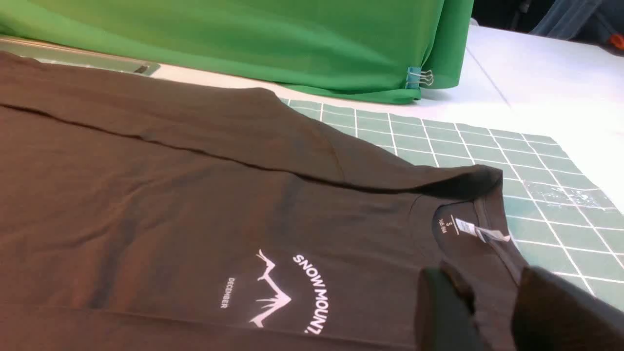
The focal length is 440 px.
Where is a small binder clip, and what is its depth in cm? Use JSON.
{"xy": [419, 77], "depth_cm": 66.2}
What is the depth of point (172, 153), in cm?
46.2
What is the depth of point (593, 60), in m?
1.091
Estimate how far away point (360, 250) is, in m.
0.372
